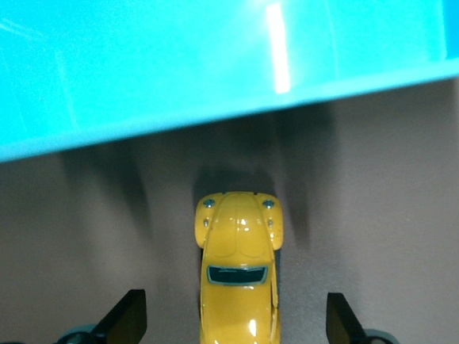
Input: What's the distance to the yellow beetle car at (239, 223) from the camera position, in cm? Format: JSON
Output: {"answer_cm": 15.6}
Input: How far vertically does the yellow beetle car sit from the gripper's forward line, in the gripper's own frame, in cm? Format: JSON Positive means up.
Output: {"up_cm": 4.7}
